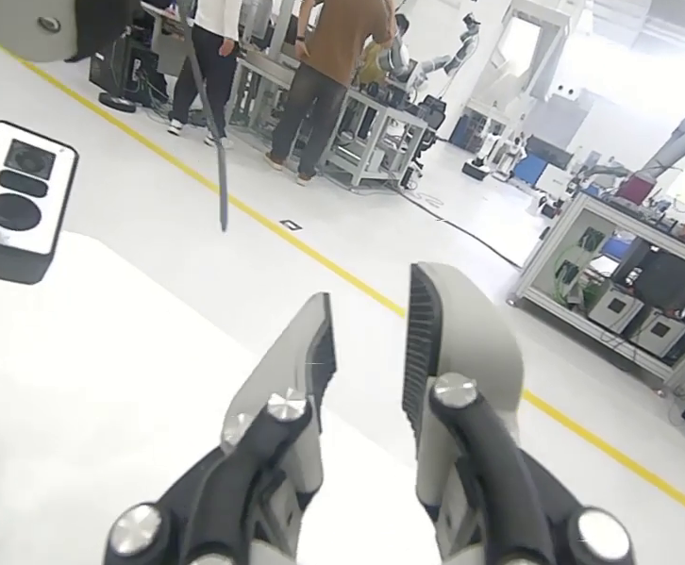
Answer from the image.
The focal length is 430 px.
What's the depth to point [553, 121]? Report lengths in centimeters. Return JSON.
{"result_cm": 567.4}
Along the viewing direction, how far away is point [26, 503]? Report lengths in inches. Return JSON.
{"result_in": 12.0}
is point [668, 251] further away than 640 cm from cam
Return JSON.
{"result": false}
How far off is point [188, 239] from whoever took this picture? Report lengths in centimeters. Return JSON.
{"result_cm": 207.1}
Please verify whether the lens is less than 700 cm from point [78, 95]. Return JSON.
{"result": true}
